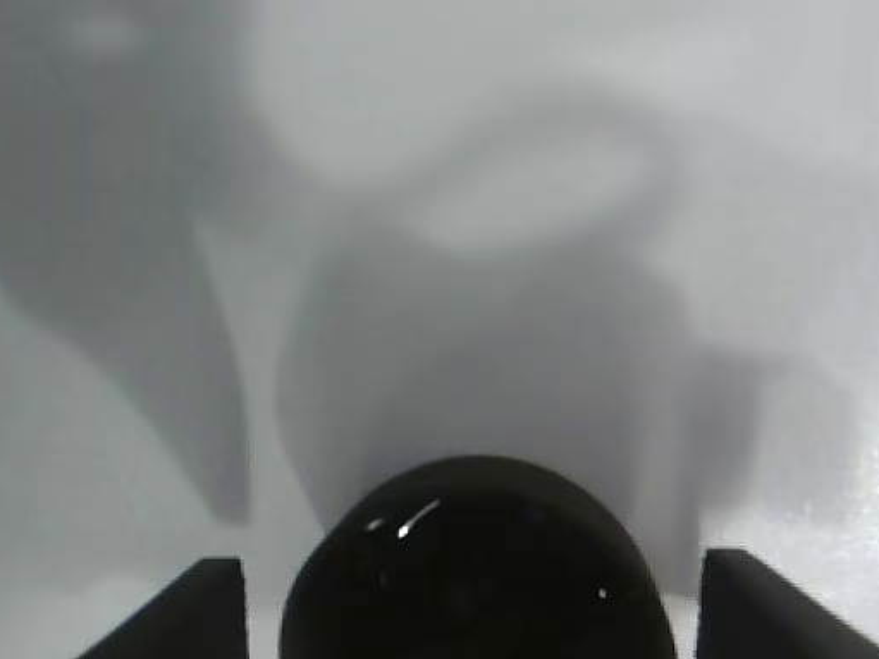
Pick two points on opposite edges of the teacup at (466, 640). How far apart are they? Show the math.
True span ≈ 5.0 cm
Edges: (281, 640), (673, 640)
Span in the image = 673 − 281 = 392 px
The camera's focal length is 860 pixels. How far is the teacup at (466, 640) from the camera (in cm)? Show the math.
Depth = focal length × true span / span in the image = 860 × 5.0 / 392 = 11.0 cm
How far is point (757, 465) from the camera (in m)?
0.122
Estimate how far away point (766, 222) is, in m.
0.115
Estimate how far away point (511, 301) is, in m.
0.121
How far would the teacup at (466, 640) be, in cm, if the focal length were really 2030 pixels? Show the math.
Depth = focal length × true span / span in the image = 2030 × 5.0 / 392 = 25.9 cm
